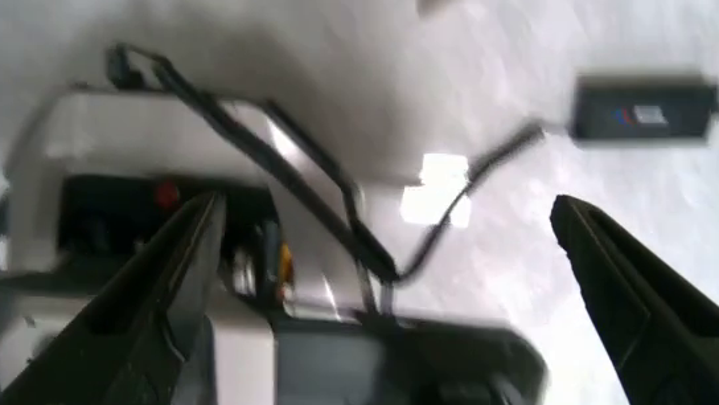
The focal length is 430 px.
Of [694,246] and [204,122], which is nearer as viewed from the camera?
[204,122]

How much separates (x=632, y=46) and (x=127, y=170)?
767mm

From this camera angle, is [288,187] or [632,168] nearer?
[288,187]

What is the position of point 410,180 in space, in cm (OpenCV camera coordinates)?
(9.2, -3.9, 78.7)

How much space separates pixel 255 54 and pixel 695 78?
2.359ft

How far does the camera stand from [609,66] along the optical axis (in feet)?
2.322

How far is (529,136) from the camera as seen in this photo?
0.748 metres

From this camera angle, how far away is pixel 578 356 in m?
0.904

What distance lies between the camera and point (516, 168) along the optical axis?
76.8 cm

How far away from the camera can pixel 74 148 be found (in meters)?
0.518

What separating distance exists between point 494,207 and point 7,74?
0.874m

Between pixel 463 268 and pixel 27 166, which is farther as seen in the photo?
pixel 463 268

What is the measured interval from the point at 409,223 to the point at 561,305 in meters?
0.356

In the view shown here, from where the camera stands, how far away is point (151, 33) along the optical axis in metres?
0.710

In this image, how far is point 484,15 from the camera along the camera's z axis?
2.259 feet

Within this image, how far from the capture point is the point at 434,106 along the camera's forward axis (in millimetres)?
739

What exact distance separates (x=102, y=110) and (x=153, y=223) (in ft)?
0.480

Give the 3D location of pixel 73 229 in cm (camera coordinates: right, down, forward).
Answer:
(-37.1, 3.5, 56.0)

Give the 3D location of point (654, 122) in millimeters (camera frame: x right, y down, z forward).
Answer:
(473, -128, 695)

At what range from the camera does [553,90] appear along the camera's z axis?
72.3 centimetres

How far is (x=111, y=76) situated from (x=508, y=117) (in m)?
0.590
